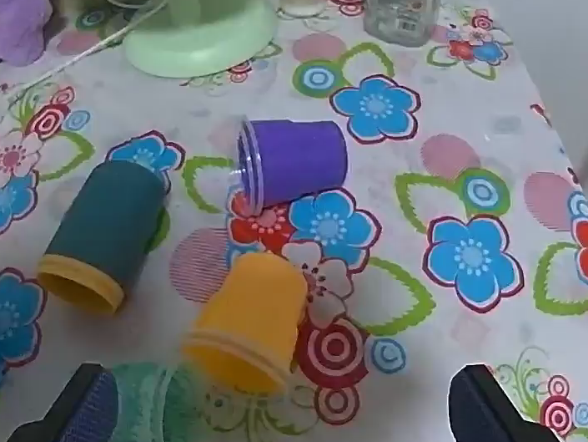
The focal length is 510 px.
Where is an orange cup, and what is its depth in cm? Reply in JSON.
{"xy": [242, 337], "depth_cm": 28.3}
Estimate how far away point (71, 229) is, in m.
0.345
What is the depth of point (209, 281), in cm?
37.9
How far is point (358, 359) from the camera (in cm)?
34.0
